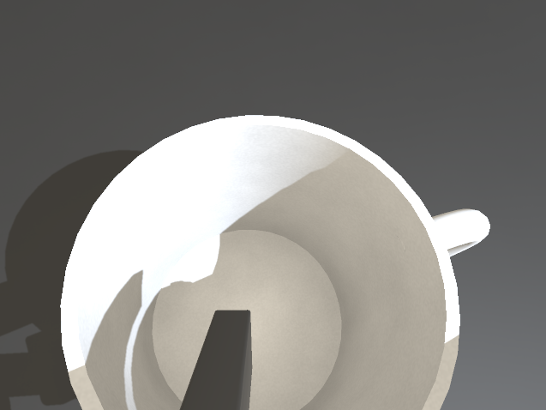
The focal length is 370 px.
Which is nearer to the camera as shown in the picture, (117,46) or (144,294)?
(144,294)

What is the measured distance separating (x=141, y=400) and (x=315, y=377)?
0.250 ft

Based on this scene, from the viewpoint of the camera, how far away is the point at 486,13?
253 mm

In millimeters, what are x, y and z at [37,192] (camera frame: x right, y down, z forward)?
(-106, -6, 167)

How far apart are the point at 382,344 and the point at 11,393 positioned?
134 millimetres

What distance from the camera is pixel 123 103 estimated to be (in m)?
0.191

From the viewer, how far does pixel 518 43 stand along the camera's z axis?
24.4 centimetres

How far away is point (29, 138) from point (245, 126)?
0.138 meters

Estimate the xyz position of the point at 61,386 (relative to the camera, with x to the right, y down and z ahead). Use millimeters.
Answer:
(-79, 68, 139)

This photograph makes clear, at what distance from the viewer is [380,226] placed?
0.107 metres

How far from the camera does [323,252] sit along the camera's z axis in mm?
154

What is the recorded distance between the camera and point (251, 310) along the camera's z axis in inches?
6.05

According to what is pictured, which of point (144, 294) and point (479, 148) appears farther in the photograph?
point (479, 148)

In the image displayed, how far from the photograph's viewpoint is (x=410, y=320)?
9.6 centimetres

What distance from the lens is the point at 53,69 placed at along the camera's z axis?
0.636 feet

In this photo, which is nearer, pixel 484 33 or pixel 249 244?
pixel 249 244

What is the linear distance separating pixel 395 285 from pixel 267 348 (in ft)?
0.218
